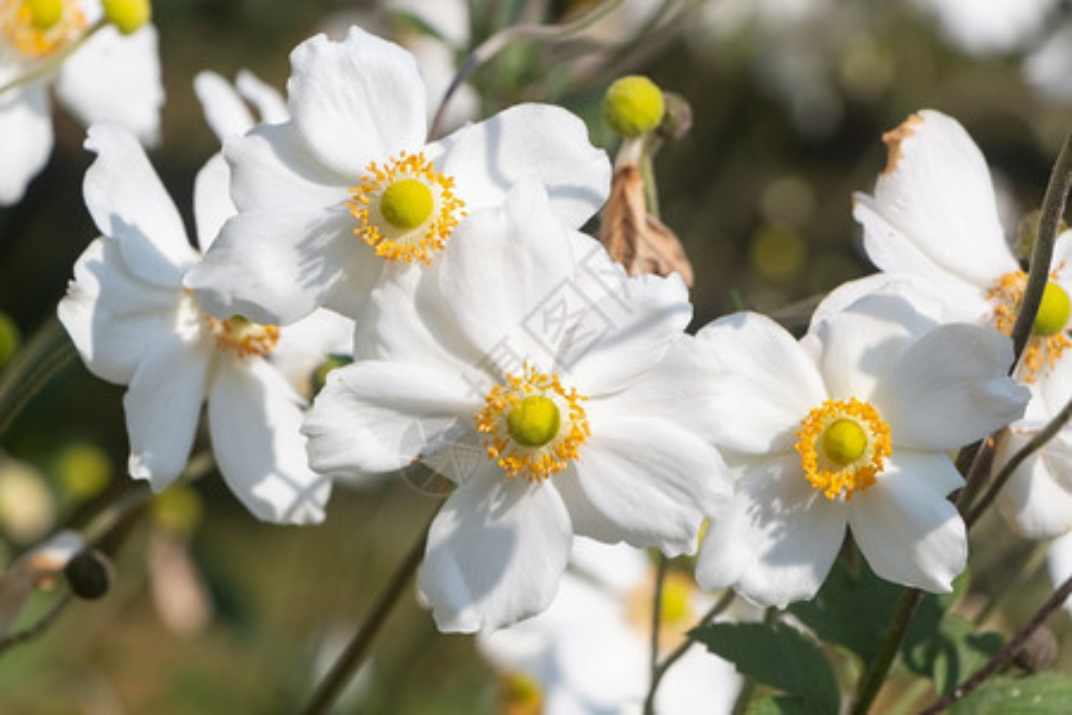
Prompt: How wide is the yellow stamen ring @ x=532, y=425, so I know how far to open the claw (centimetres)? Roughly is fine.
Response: 2 centimeters wide.

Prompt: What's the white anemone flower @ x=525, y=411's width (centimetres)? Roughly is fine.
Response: Around 6 centimeters, I'd say.

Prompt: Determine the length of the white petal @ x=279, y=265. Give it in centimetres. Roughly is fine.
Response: 3 centimeters end to end.

